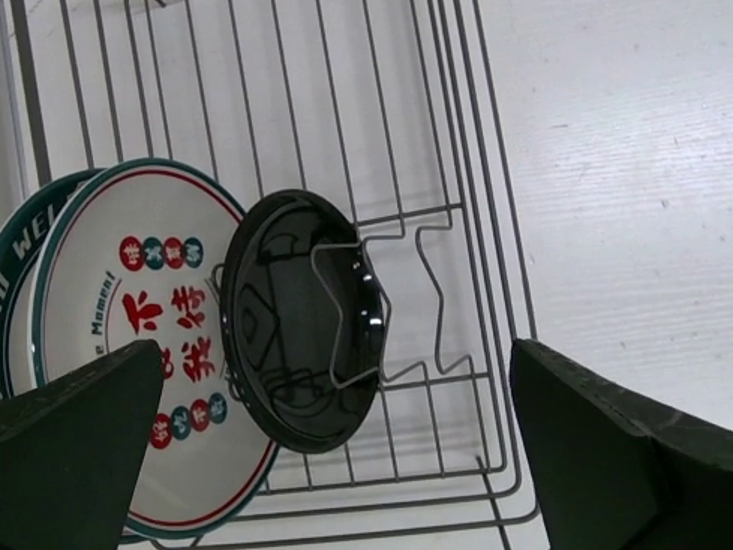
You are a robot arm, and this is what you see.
Q: Length of the straight line joining the spot at pixel column 177, row 195 and the spot at pixel column 327, row 474?
Options: 11 centimeters | 21 centimeters | 41 centimeters
A: 21 centimeters
Q: The spot at pixel column 23, row 176 is how far from the camera?
Options: 72 centimeters | 29 centimeters | 45 centimeters | 115 centimeters
A: 45 centimeters
Q: Give me the range from the camera to the spot at pixel column 363, row 402.
Options: 96 centimeters | 58 centimeters | 35 centimeters | 159 centimeters
A: 35 centimeters
Q: Let me know the depth of the spot at pixel column 177, row 195.
Options: 21 centimeters | 33 centimeters
A: 33 centimeters
Q: How long would a straight line from the spot at pixel column 433, row 185 to the spot at pixel column 721, row 102 be?
Options: 9 centimeters | 18 centimeters | 13 centimeters
A: 18 centimeters
